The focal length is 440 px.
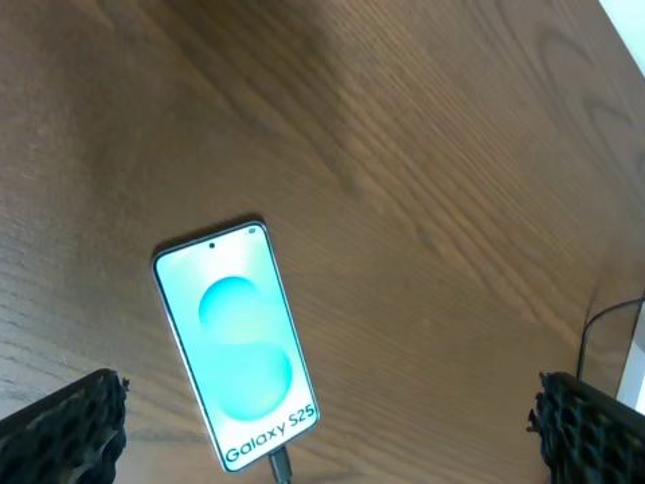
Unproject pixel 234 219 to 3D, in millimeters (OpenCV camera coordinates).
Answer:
(-54, -14, 268)

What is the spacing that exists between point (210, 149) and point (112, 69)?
0.210 ft

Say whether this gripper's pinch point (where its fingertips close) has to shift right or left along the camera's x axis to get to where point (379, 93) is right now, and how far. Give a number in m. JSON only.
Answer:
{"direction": "right", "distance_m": 0.042}

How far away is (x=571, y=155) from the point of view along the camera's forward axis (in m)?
0.461

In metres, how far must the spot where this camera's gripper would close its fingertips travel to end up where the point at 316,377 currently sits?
0.219

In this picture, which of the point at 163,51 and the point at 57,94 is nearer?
the point at 57,94

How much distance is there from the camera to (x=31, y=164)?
0.212 metres

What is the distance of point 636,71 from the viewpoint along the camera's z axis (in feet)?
1.728

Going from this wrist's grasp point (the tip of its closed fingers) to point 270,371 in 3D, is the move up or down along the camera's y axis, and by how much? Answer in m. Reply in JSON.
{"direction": "down", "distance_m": 0.048}

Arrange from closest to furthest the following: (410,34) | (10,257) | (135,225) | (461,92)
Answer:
(10,257) < (135,225) < (410,34) < (461,92)

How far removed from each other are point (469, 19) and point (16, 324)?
390 mm

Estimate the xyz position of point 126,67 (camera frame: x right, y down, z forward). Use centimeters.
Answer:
(-10.4, -9.3, 23.2)

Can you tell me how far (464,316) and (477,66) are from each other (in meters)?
0.219

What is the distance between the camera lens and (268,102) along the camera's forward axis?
276mm

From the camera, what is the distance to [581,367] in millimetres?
490

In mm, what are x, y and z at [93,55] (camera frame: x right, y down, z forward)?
(-117, -95, 224)

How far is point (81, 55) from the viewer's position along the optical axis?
221 millimetres

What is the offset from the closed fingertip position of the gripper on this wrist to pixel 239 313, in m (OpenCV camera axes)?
(-0.050, 0.009, 0.169)

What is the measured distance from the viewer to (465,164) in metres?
0.374

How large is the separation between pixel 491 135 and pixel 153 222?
29.8 cm

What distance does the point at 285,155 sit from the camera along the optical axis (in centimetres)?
28.4

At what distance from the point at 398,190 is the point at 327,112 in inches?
3.24

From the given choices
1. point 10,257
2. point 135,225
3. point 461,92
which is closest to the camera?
point 10,257

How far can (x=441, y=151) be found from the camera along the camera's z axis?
0.358 m

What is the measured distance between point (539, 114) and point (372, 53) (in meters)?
0.210

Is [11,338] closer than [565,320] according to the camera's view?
Yes

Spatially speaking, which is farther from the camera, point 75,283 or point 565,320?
point 565,320
